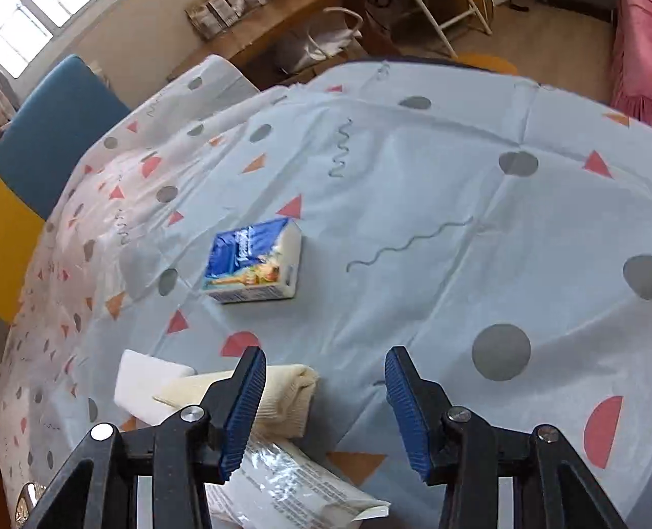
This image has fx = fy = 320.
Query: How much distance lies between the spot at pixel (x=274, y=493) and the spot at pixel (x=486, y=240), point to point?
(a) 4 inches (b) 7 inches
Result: b
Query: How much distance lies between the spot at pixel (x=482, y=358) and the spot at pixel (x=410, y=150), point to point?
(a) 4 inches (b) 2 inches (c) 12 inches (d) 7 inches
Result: d
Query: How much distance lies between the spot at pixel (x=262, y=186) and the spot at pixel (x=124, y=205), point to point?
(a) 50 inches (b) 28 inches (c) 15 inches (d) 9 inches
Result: d
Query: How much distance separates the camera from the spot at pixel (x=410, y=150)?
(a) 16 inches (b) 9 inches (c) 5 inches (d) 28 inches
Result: b
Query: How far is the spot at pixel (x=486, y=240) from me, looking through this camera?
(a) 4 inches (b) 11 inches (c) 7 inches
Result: c
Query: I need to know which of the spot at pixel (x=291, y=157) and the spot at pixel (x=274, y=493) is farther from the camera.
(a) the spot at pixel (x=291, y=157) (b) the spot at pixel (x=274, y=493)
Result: a
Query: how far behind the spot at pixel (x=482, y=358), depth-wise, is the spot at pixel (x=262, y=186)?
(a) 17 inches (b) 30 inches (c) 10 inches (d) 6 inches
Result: d
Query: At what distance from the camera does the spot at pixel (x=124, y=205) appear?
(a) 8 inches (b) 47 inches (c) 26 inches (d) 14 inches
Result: d
